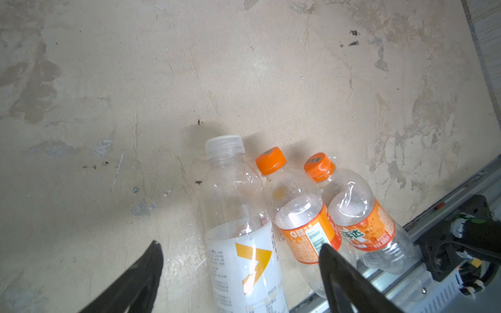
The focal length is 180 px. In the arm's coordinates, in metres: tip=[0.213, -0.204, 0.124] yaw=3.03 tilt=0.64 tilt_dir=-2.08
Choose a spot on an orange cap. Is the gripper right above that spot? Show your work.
Orange cap: pixel (319, 166)
Going straight down, the gripper lands at: (219, 222)
Offset right in the picture ≈ 0.114 m
Offset up in the picture ≈ 0.047 m
Picture right, in the arm's axes = (cos(yaw), sin(yaw)) = (cos(3.03), sin(3.03)) = (-0.994, 0.111)
Picture up, in the arm's axes = (-sin(yaw), cos(yaw)) = (-0.111, -0.994)
Move = offset right × picture right + offset up × picture up = 0.114 × (-0.994, 0.111) + 0.047 × (-0.111, -0.994) = (-0.119, -0.034) m
Goal = tip + move = (0.213, -0.204) + (-0.119, -0.034) = (0.094, -0.238) m
Distance to move = √((-0.119)² + (-0.034)²) = 0.124 m
Lined up (within 0.02 m)? 0.124 ≥ 0.02, so no
